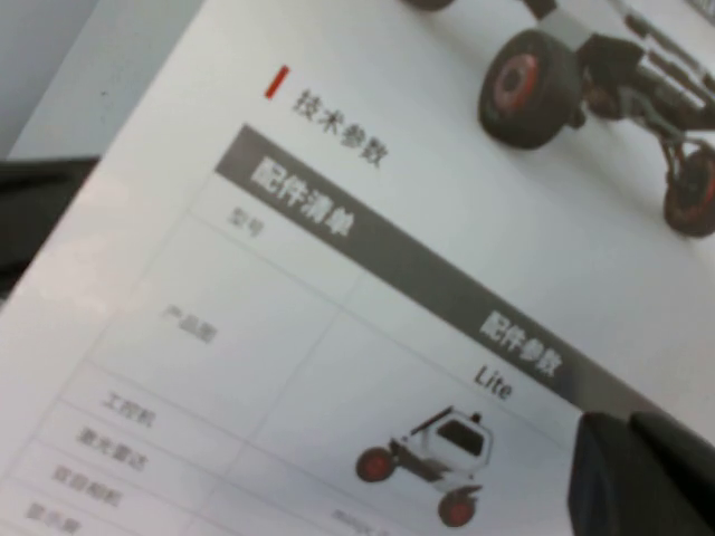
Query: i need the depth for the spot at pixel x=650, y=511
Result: 0.085 metres.
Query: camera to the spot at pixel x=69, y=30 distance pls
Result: 0.982 metres.
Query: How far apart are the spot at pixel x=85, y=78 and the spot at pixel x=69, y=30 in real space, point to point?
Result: 0.136 metres.
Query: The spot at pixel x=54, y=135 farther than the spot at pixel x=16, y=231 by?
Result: 0.732 metres.
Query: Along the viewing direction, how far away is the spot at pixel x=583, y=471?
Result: 0.111 metres.
